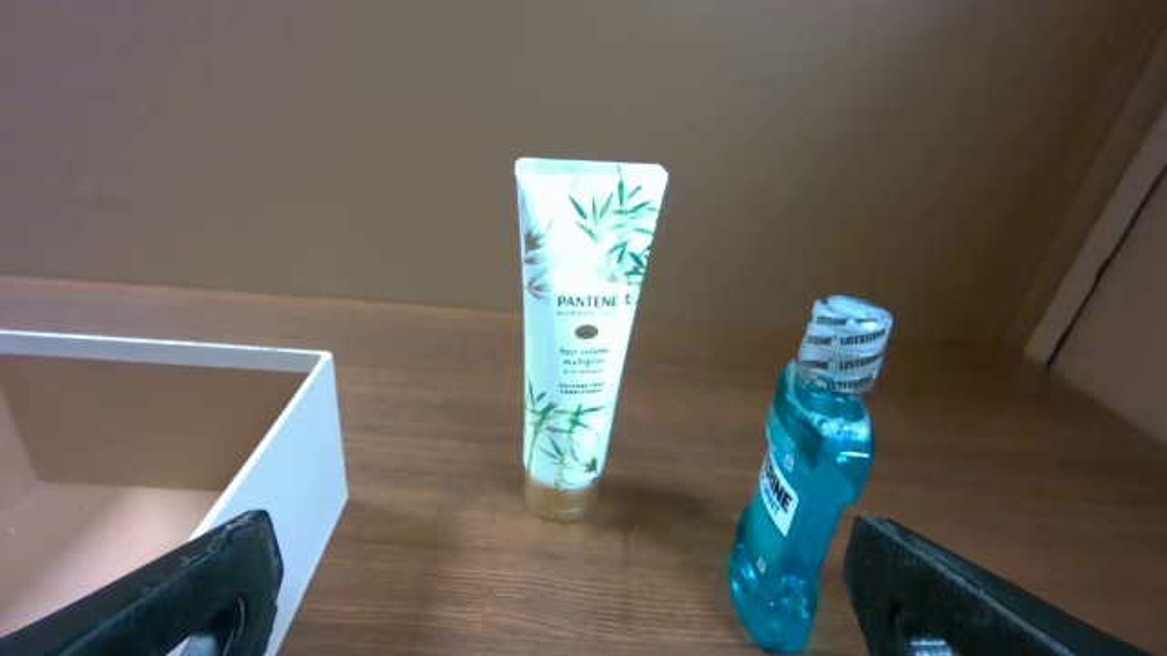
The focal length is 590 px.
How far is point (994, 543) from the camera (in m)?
0.374
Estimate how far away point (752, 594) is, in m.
0.296
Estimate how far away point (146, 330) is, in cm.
53.5
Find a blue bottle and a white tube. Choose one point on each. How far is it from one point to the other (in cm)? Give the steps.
Blue bottle: at (815, 465), depth ≈ 24.6 cm
White tube: at (589, 201), depth ≈ 29.5 cm
Offset across the image ≈ 15.2 cm
Depth offset = 29.5 - 24.6 = 4.9 cm
Distance = √(offset across the image² + depth offset²) = √(15.2² + 4.9²) = 16.0 cm
